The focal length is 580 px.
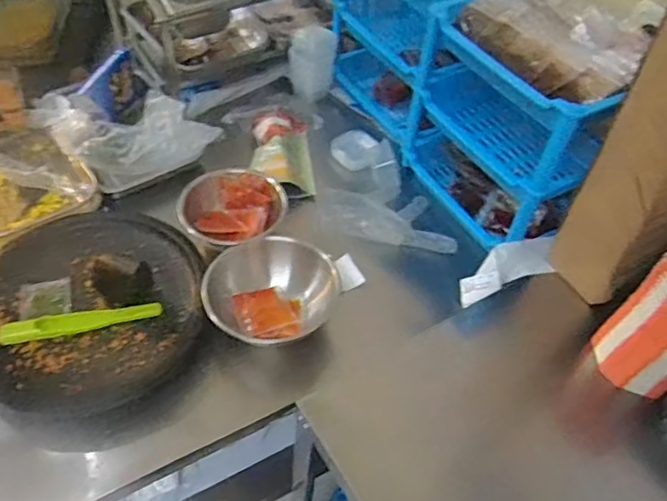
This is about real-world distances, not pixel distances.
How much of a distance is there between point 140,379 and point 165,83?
2.110 ft

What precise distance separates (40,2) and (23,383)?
99.2 cm

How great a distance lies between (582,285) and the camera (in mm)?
855

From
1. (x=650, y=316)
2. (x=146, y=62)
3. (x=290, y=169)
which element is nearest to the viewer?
(x=650, y=316)

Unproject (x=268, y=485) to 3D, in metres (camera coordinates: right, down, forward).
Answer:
(-0.154, 0.554, 1.349)

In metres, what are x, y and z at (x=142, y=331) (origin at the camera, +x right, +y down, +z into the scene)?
(-0.270, 0.115, 0.804)

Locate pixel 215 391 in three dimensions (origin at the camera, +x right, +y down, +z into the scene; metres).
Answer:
(-0.181, 0.215, 0.868)

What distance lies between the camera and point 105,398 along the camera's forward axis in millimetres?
753

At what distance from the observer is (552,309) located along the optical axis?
0.91 m

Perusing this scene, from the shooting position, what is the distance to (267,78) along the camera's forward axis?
1249mm

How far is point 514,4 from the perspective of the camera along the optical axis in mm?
881

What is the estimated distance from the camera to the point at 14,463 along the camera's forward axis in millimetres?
762

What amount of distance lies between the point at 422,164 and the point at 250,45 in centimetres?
43.3

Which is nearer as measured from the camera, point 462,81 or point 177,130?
point 462,81

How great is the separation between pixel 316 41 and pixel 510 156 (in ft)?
1.59

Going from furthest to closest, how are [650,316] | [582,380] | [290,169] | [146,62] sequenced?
[146,62] → [290,169] → [582,380] → [650,316]

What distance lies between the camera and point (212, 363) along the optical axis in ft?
2.81

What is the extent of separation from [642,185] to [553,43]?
246mm

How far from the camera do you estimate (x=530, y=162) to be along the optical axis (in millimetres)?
824

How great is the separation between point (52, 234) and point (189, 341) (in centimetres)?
26.4

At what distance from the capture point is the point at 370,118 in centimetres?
121.9

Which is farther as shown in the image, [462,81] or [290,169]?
[290,169]

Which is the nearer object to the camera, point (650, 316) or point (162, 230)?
point (650, 316)
